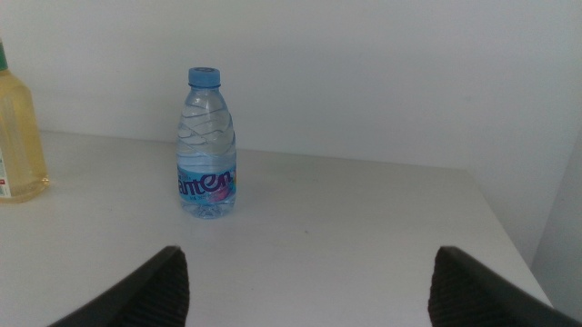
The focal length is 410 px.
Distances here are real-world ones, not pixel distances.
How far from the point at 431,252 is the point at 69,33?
1.973ft

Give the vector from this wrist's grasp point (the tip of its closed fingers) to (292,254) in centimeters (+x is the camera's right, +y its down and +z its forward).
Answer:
(-0.6, 6.5, 31.2)

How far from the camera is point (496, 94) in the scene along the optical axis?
60.1 cm

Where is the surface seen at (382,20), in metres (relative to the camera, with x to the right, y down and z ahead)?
(0.126, -0.198, 0.574)

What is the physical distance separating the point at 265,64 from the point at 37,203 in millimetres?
352

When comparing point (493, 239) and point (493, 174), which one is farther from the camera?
point (493, 174)

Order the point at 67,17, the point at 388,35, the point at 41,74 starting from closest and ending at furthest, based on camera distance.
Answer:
the point at 388,35 < the point at 67,17 < the point at 41,74

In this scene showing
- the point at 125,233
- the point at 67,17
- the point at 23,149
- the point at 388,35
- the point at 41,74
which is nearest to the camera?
the point at 125,233

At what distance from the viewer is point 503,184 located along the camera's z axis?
2.163 feet

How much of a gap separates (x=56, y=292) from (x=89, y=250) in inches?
2.50

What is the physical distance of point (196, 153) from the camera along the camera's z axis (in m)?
0.448

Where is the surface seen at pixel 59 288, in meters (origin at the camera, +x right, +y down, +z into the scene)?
(-0.204, 0.111, 0.364)

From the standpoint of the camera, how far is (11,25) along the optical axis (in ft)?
2.086

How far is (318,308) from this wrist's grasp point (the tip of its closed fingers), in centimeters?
26.1

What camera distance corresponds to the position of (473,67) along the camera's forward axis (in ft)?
1.933

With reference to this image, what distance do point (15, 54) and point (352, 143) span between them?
1.821 feet

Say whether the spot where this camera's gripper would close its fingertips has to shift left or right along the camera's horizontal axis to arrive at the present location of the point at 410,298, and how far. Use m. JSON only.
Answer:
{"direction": "right", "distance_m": 0.103}

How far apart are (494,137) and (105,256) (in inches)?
21.82

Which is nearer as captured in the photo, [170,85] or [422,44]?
[422,44]

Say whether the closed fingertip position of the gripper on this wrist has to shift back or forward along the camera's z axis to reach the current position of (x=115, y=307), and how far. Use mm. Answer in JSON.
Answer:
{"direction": "back", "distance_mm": 37}

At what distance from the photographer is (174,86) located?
0.649m

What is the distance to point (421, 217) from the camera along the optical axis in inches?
20.41

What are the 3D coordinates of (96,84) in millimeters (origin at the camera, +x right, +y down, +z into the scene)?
(-312, -125, 663)

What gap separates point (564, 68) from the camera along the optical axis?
57.6cm

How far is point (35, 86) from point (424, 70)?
0.615 metres

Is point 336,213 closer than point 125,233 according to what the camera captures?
No

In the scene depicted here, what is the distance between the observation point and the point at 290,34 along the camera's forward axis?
59.5cm
